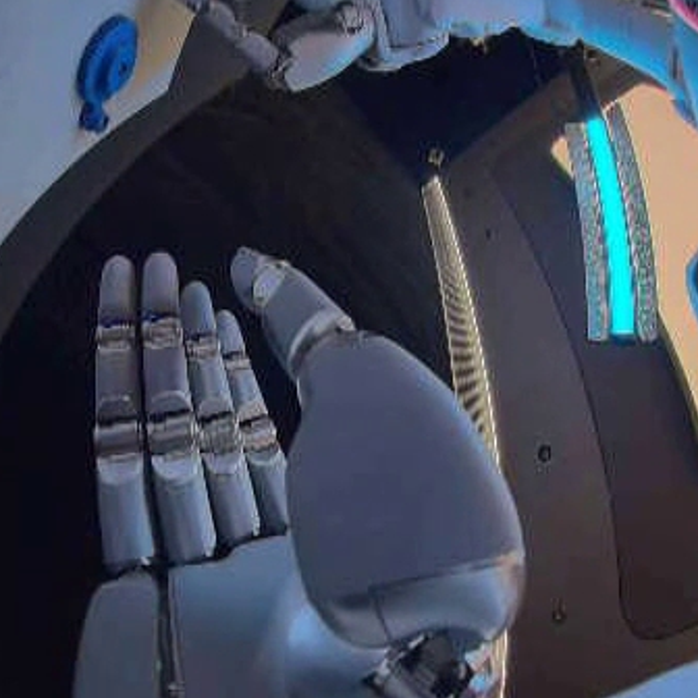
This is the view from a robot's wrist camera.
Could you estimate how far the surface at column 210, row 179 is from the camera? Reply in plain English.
That's 0.89 meters.
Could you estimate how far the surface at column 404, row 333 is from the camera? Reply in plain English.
That's 1.55 meters.
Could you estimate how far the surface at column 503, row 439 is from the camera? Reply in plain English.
That's 1.57 meters.
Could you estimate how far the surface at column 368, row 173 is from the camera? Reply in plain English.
That's 1.91 meters.
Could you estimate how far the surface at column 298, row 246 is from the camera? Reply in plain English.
That's 1.12 meters.
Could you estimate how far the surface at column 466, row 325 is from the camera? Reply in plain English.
That's 1.99 meters.
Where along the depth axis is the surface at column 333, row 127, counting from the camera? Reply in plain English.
Depth: 1.77 meters.
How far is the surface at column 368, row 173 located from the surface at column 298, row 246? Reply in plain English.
Close to 1.10 meters.
